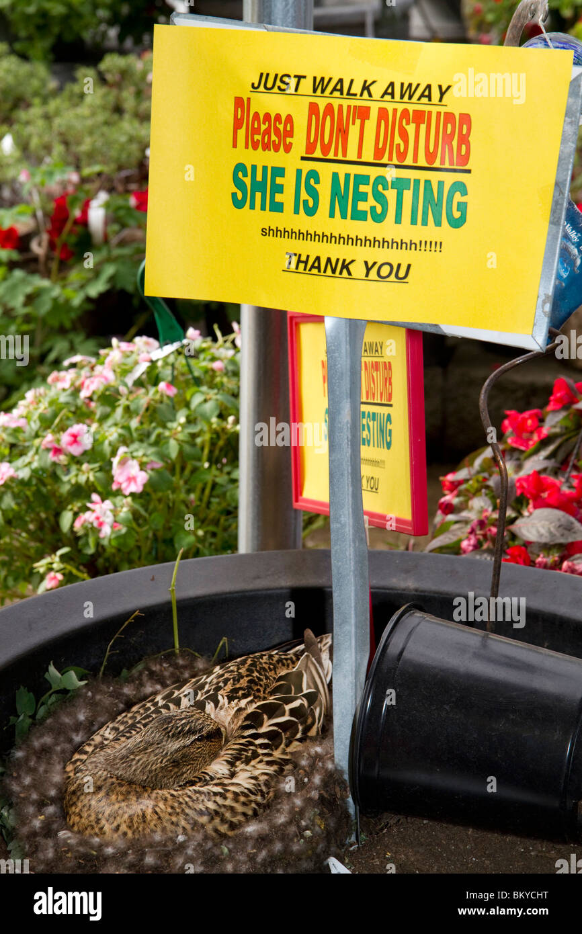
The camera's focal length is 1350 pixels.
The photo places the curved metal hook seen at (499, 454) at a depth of 151 cm.
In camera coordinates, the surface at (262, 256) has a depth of 144 cm.
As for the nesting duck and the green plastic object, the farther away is the green plastic object.
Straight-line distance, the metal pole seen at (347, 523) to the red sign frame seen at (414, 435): 17 cm.
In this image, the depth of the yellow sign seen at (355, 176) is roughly 139 cm.
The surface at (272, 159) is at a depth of 142 cm.
